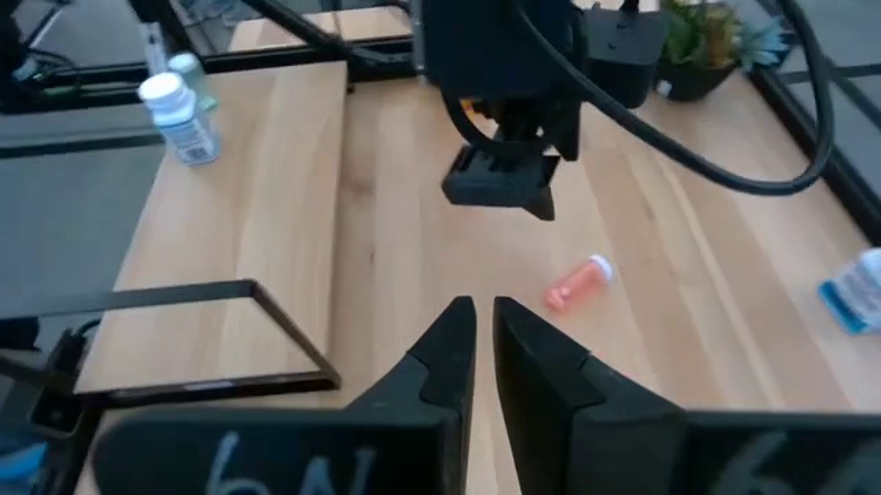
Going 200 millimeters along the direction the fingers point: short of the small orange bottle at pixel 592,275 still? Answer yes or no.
yes
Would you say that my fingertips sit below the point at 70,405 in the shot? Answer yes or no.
no
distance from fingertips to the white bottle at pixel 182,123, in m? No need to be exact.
0.45 meters
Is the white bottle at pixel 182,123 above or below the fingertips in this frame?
above
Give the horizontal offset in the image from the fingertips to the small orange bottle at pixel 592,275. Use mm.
right: 132 millimeters
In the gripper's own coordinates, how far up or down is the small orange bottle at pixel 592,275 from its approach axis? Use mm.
down: 120 millimeters
